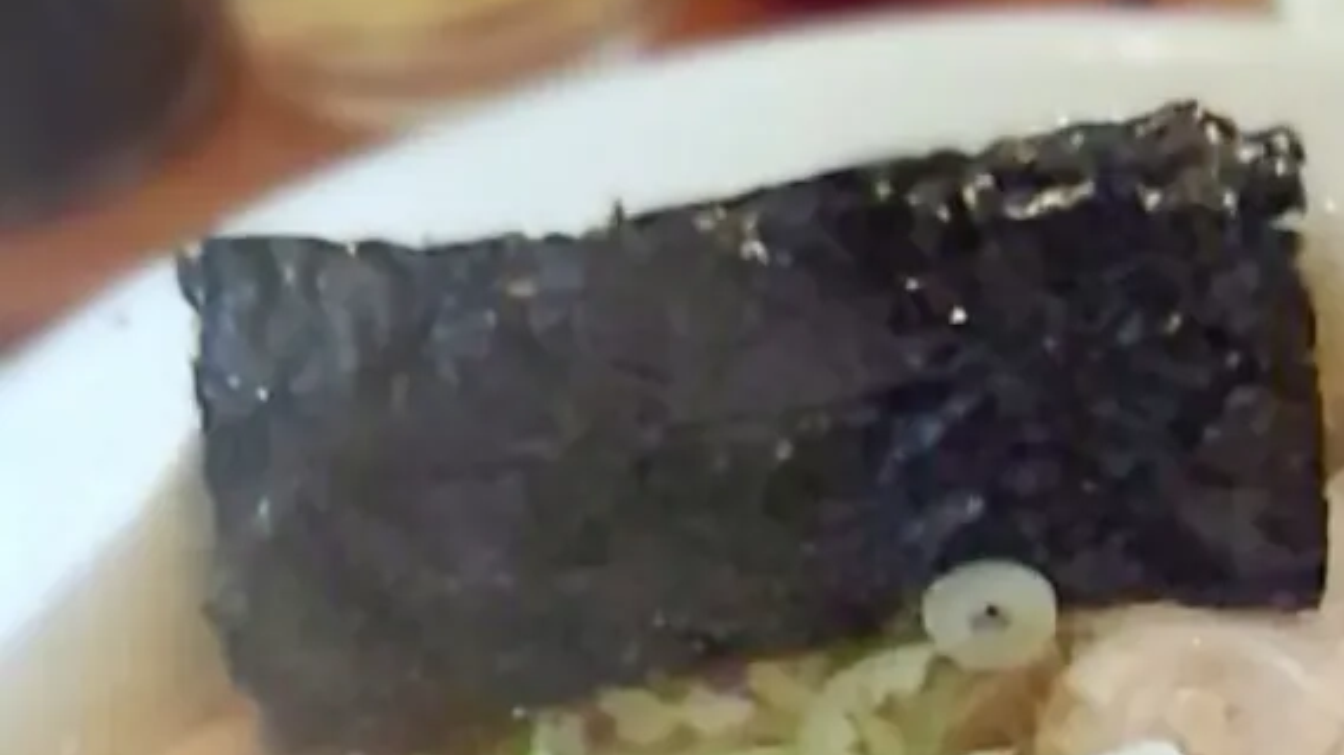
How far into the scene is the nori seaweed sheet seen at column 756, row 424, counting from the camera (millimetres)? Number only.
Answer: 373
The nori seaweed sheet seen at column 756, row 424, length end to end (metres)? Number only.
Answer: 0.089
